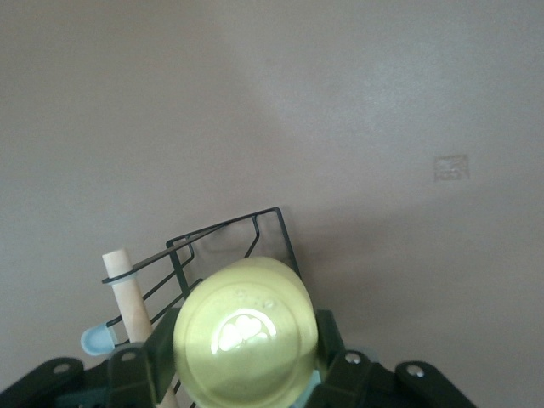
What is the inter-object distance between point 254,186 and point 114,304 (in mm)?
230

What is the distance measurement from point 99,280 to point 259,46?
1.075 ft

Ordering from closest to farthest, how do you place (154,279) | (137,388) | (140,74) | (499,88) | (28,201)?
(137,388) → (499,88) → (140,74) → (154,279) → (28,201)

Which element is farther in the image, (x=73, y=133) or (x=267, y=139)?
(x=73, y=133)

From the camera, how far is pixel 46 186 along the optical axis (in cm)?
39.9

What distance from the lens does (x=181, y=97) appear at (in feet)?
1.150

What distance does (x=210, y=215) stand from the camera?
0.359 m

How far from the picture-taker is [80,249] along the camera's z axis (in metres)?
0.399

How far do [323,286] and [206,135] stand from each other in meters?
0.200

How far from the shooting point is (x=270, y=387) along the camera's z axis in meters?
0.120

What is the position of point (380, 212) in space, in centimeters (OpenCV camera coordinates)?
(10.4, 0.7, 32.2)

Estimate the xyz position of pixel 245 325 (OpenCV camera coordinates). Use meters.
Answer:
(-0.011, 0.044, 0.120)

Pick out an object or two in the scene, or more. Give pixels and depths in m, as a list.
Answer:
- yellow cup (245, 332): 0.120 m

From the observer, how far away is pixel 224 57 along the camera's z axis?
33.6 centimetres

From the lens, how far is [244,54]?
0.331 metres

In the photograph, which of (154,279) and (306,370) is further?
(154,279)

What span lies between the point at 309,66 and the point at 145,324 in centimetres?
26.5

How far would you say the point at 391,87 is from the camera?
30.6 cm
